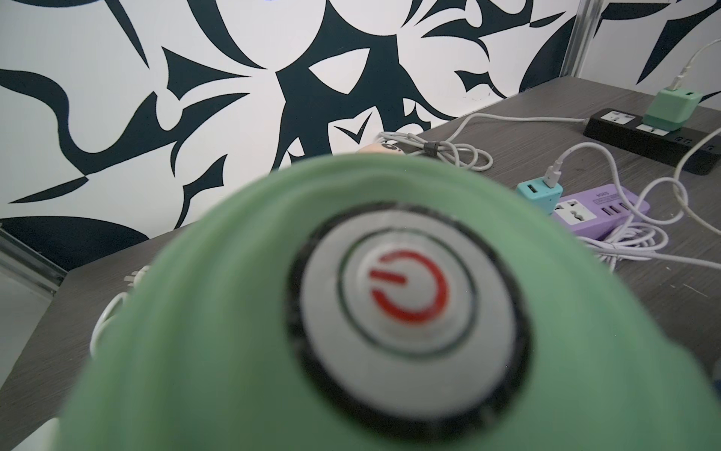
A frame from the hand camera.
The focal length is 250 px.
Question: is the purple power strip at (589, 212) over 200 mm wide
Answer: no

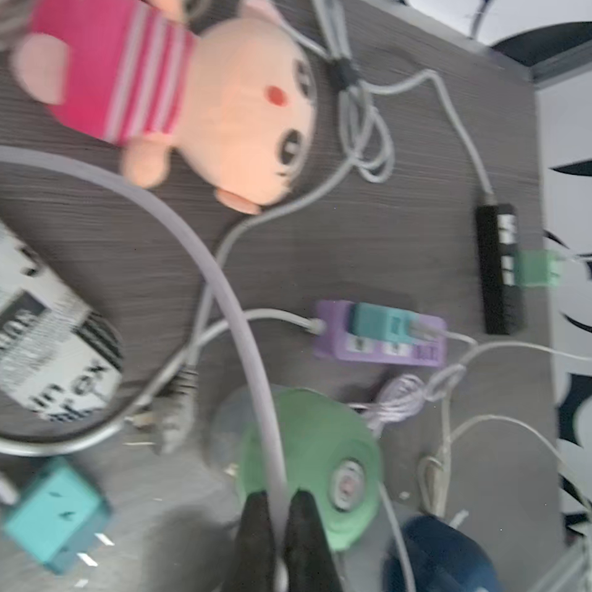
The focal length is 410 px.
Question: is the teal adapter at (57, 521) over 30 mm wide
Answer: yes

